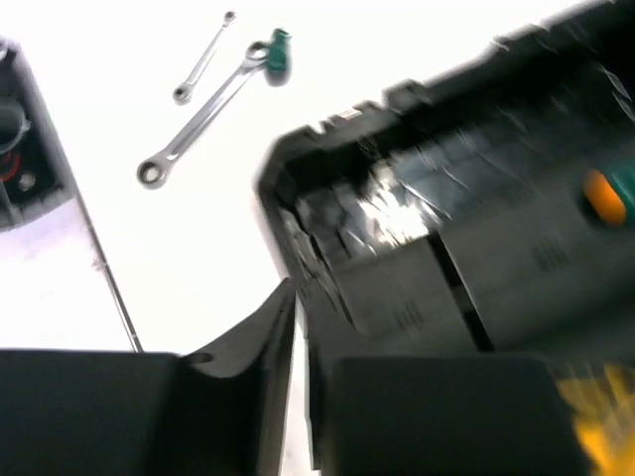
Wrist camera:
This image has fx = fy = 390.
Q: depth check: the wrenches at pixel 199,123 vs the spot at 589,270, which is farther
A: The wrenches at pixel 199,123 lies farther out.
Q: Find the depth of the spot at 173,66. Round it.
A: It's 49 cm away.
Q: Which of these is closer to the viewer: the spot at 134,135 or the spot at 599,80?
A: It looks like the spot at 599,80 is nearer.
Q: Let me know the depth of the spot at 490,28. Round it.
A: I'd estimate 45 cm.
